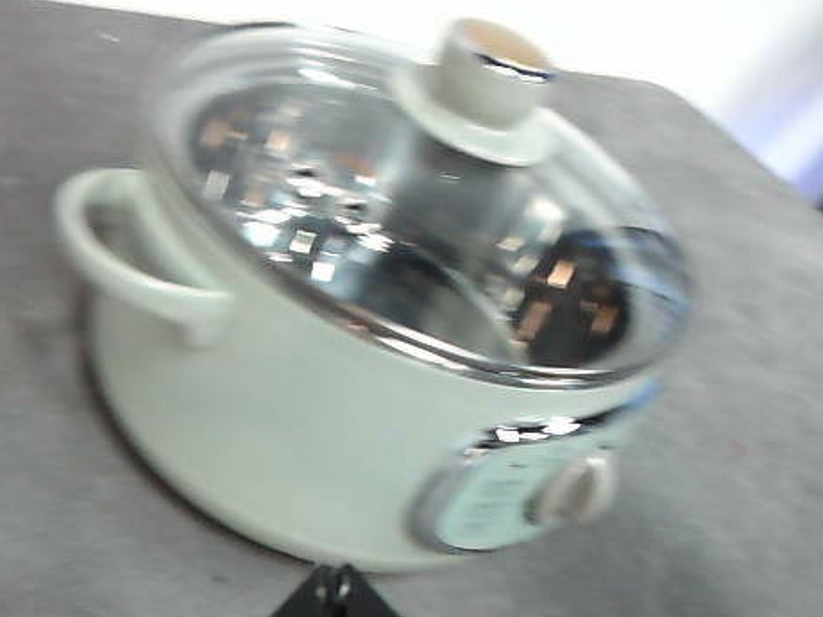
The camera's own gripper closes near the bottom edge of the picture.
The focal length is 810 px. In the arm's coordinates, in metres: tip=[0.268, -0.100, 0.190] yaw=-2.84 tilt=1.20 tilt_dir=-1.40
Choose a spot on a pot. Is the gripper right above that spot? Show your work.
Pot: pixel (321, 419)
Spot straight below the gripper: below the picture
Gap right in the picture ≈ 0.021 m
Gap up in the picture ≈ 0.132 m
Picture right, in the arm's axes = (cos(yaw), sin(yaw)) = (cos(-2.84), sin(-2.84)) = (-0.955, -0.297)
Picture up, in the arm's axes = (-sin(yaw), cos(yaw)) = (0.297, -0.955)
Move = gap right × picture right + gap up × picture up = 0.021 × (-0.955, -0.297) + 0.132 × (0.297, -0.955) = (0.019, -0.132) m
Goal = tip + move = (0.268, -0.100) + (0.019, -0.132) = (0.287, -0.232) m
Distance to move = √(0.019² + (-0.132)²) = 0.133 m
Lined up (within 0.02 m)? 0.133 ≥ 0.02, so no
